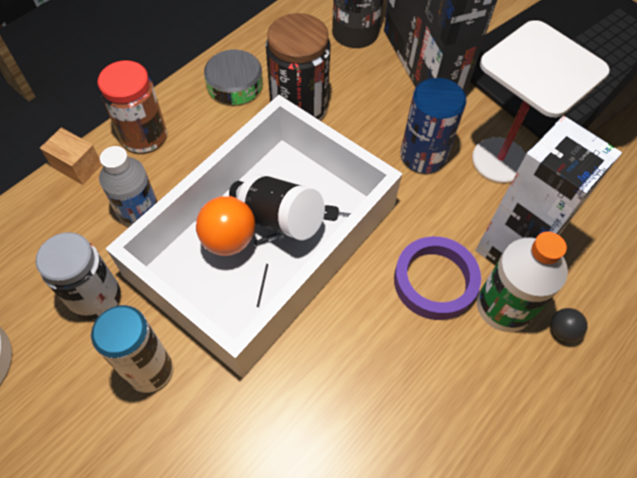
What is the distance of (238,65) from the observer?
2.826 ft

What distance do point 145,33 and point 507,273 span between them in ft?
6.630

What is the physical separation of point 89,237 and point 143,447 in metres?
0.279

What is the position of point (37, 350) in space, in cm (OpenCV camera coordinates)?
(-32.7, 12.9, 68.4)

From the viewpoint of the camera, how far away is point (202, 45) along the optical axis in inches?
87.70

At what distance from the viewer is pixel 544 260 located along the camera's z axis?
58.7 centimetres

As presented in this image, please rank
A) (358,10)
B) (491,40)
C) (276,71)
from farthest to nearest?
(491,40) → (358,10) → (276,71)

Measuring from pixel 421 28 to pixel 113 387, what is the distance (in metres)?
0.611

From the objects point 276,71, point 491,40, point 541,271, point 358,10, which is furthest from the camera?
point 491,40

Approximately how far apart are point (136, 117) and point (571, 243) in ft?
1.925

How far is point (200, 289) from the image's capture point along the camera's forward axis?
72.2cm

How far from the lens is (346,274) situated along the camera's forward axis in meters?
0.739

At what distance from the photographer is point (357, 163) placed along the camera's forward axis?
29.48 inches

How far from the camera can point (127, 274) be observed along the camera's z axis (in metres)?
0.691

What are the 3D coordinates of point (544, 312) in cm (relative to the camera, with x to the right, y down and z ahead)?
(27.5, 8.9, 71.9)

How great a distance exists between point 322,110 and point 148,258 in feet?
1.048

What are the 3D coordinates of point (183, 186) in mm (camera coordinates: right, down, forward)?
(-163, -63, 708)

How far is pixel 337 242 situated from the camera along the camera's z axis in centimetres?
67.5

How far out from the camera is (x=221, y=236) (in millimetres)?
670

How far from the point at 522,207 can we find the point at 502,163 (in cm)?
19.6

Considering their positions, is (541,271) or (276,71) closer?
(541,271)

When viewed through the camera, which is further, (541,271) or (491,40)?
(491,40)
